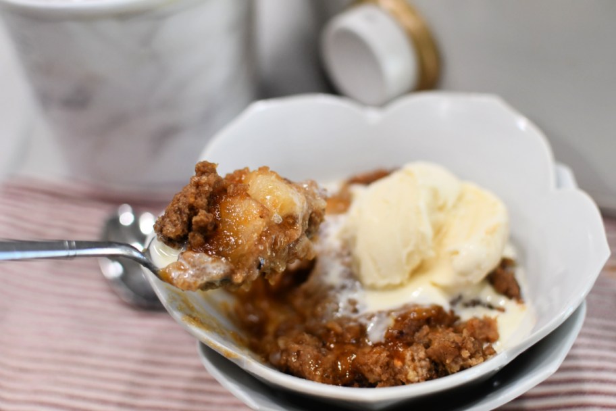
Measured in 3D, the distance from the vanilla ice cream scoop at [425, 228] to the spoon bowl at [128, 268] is 4 inches.
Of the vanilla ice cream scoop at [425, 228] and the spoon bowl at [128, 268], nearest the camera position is the vanilla ice cream scoop.
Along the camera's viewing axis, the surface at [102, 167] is 13 inches out.
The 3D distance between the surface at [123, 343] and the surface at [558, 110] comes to 7 inches.
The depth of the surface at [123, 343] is 11 inches.
